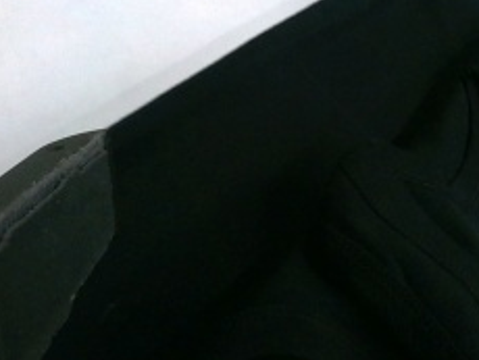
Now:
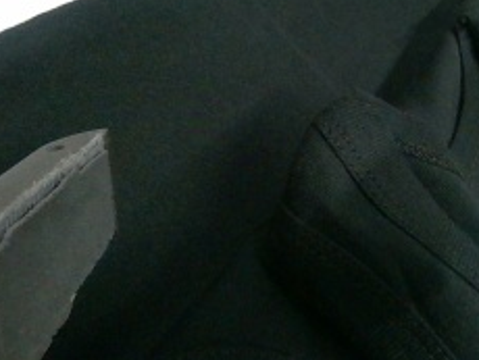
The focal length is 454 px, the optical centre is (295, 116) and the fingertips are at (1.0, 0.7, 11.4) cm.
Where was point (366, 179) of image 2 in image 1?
[375, 200]
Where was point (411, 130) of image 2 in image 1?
[408, 164]
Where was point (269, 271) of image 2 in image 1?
[313, 265]
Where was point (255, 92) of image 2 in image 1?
[301, 139]
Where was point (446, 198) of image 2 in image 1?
[436, 212]
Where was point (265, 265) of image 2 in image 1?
[307, 257]
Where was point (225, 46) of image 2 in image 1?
[281, 106]
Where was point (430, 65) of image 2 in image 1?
[440, 110]
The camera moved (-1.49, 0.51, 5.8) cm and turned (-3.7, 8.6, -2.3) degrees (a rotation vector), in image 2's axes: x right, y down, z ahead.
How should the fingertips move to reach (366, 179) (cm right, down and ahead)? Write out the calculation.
Same point in image 1: (375, 200)
Lens distortion: small
Without the rotation = (375, 200) rotated by (3.7, -8.6, 2.3) degrees = (303, 171)
Disparity in x = 303 - 366 = -63 px
Pixels from centre = 303 - 295 = 8 px
Depth = (focal length * move right - pixels from centre * move ahead) / disparity = (454 * (-1.49) - 8 * 5.8) / (-63) = (-676.46 - 46.4) / (-63) = -722.86 / (-63) = 11.5 cm
Right of the camera = (x - centre x) * depth / focal length = (366 - 295) * 11.5 / 454 = 1.8 cm
Down from the camera = (y - centre y) * depth / focal length = (179 - 116) * 11.5 / 454 = 1.6 cm
From the fingertips = (right, down, depth) - fingertips = (1.8, 1.6, 11.5) - (1.0, 0.7, 11.4) = (0.8, 0.9, 0.1) cm
Would closing now pinch that exact spot? yes
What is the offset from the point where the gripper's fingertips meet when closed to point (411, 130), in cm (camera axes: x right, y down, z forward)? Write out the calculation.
Same point in image 1: (408, 164)
Lens distortion: small
Without the rotation = (408, 164) rotated by (3.7, -8.6, 2.3) degrees = (336, 137)
Disparity in x = 336 - 411 = -75 px
Pixels from centre = 336 - 295 = 41 px
Depth = (focal length * move right - pixels from centre * move ahead) / disparity = (454 * (-1.49) - 41 * 5.8) / (-75) = (-676.46 - 237.8) / (-75) = -914.26 / (-75) = 12.2 cm
Right of the camera = (x - centre x) * depth / focal length = (411 - 295) * 12.2 / 454 = 3.1 cm
Down from the camera = (y - centre y) * depth / focal length = (130 - 116) * 12.2 / 454 = 0.4 cm
From the fingertips = (right, down, depth) - fingertips = (3.1, 0.4, 12.2) - (1.0, 0.7, 11.4) = (2.1, -0.3, 0.8) cm
Would closing now pinch that exact spot? maybe
